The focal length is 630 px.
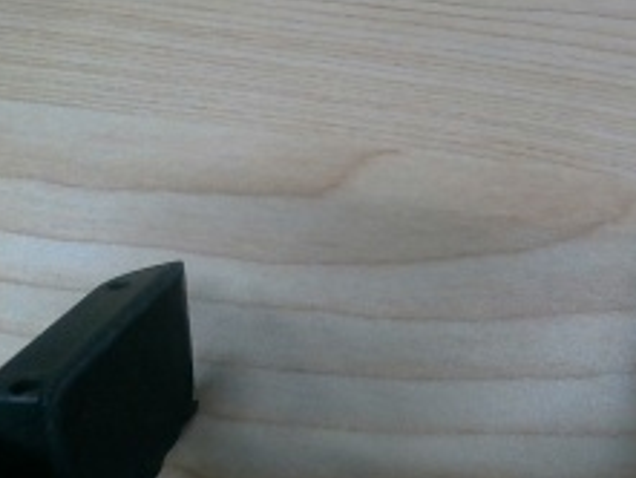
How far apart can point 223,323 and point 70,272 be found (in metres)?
0.03

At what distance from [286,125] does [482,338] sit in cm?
5.9

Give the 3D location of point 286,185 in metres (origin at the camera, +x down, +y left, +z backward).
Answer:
(-0.010, 0.006, -0.122)

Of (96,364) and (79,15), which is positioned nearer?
(96,364)

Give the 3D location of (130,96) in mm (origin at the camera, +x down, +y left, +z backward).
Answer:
(-30, 39, -137)

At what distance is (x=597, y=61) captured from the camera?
0.430 feet

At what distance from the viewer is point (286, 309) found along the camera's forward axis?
0.356 feet

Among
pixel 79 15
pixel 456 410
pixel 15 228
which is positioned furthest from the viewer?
pixel 79 15

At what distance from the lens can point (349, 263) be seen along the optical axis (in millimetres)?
112

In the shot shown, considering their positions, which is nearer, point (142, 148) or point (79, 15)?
point (142, 148)

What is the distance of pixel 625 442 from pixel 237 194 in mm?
80

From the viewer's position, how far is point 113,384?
0.232 ft

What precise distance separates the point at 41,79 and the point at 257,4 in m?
0.05

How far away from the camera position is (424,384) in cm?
9.9

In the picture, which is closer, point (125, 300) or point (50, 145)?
point (125, 300)

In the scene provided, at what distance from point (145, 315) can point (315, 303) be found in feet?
0.12

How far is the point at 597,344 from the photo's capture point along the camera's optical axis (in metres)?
0.10

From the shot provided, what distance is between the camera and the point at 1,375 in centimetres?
6.5

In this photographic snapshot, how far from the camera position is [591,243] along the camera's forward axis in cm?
10.9

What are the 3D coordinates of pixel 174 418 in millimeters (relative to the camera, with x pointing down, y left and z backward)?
(26, 20, -91)

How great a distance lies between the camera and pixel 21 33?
15.0 cm

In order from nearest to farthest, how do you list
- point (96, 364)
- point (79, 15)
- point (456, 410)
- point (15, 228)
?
point (96, 364) → point (456, 410) → point (15, 228) → point (79, 15)
